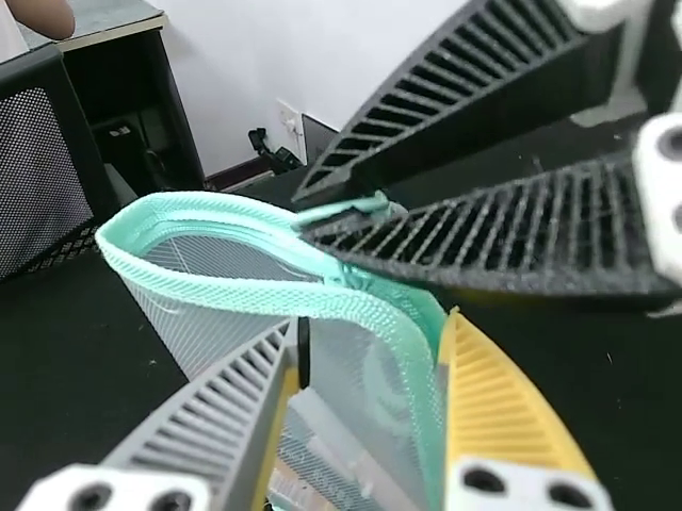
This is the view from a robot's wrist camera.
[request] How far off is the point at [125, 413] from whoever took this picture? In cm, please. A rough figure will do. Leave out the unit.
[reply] 38
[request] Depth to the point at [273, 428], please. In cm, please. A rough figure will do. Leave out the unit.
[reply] 11
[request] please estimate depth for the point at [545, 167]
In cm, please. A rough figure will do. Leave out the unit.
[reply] 55
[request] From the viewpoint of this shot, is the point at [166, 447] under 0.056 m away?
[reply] no
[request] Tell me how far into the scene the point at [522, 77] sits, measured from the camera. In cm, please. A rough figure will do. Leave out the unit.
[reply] 10
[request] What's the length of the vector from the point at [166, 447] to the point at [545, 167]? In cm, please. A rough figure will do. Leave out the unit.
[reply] 55
